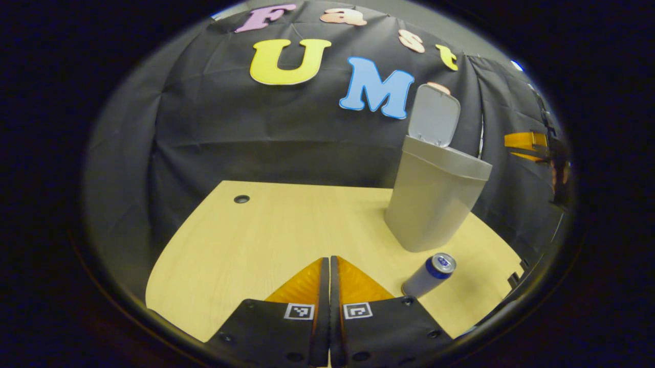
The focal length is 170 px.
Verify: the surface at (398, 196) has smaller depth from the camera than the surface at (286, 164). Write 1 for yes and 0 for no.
1
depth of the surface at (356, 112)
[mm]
677
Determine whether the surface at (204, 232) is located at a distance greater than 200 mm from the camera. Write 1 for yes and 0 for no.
1
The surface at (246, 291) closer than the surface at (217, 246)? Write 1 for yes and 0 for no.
1
